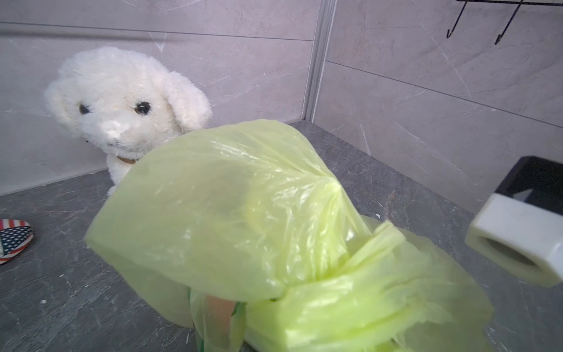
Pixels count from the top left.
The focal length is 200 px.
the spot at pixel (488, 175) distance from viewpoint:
0.419m
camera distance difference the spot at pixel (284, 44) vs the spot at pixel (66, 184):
0.203m
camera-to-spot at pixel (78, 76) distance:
0.194m
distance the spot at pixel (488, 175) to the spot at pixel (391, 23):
0.388m
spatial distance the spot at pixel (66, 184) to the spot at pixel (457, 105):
0.781m
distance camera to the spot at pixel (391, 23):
0.474m
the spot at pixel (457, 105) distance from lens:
0.424m
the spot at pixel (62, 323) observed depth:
0.204m
